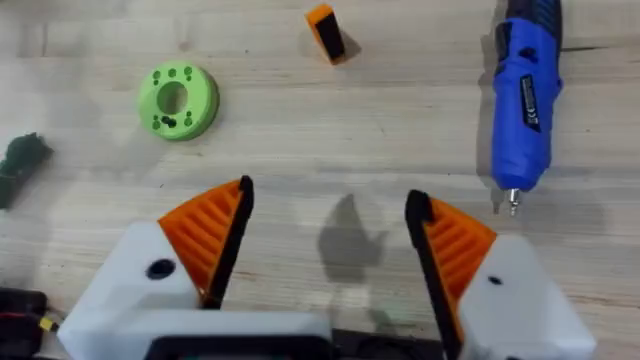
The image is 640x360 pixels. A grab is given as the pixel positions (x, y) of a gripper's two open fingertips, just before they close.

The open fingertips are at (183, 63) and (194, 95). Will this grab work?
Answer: No

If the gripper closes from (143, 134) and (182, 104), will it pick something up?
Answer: Yes

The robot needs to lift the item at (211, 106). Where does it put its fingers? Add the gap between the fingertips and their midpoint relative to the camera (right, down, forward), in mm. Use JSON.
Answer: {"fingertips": [[184, 97], [193, 61]], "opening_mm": 42, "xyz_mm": [-153, -108, 414]}

